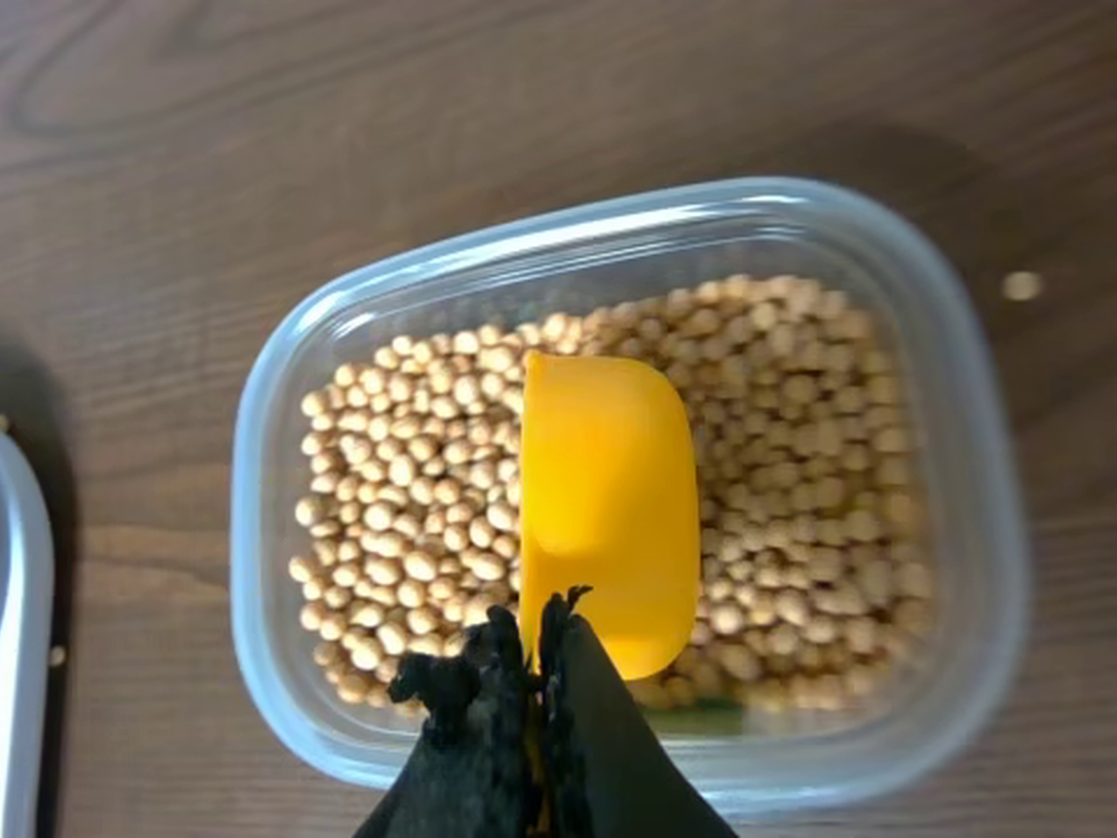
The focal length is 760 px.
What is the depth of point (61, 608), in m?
0.297
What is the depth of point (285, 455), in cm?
18.8
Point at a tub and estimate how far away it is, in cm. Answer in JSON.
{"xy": [278, 420], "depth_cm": 18.8}
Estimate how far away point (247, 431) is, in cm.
18.6
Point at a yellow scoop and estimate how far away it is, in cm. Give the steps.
Pixel: (606, 503)
Endpoints: (520, 516), (699, 516)
Span in pixels = 699 − 520 = 179 px
Actual span ≈ 3.0 cm
Distance from the camera = focal length × actual span / span in pixels = 760 × 3.0 / 179 = 12.7 cm
